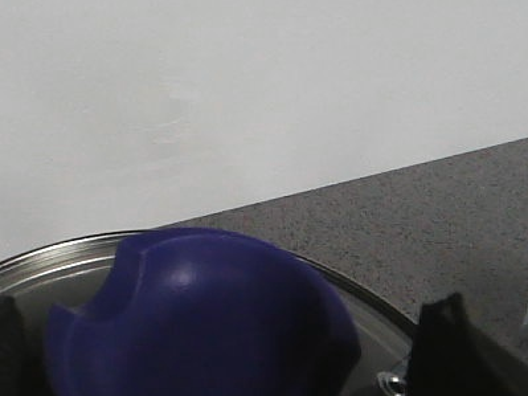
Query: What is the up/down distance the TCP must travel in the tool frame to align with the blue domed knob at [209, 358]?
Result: 1.3 centimetres down
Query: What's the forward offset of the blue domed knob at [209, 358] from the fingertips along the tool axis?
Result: around 1.4 centimetres
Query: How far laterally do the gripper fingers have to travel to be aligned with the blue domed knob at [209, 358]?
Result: 0.2 centimetres left
